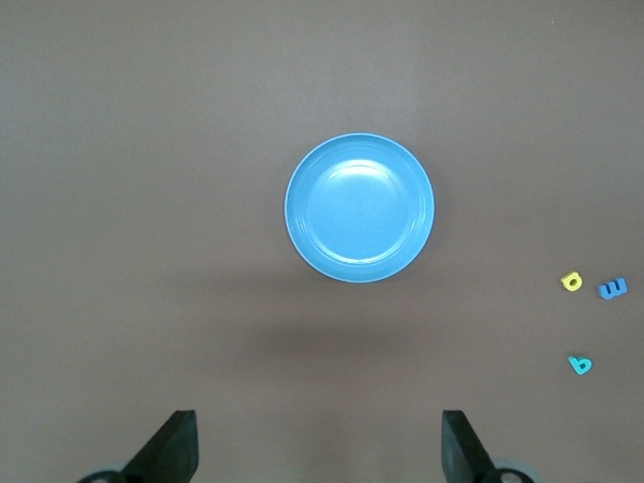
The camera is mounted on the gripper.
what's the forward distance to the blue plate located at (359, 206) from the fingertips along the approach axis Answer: 0.412 m ahead.
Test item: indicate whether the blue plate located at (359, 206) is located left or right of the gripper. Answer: Right!
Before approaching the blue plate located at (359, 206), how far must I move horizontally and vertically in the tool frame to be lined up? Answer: Shift 0.026 m to the right and 0.102 m up.
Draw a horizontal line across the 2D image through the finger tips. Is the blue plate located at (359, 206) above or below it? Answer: In the 2D image, the blue plate located at (359, 206) is above the finger tips.
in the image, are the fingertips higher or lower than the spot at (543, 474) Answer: In the image, the fingertips appear higher than the spot at (543, 474).
